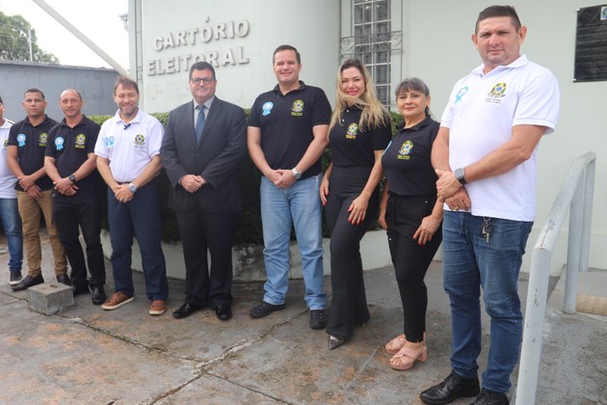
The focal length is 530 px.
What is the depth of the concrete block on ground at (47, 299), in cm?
426.2
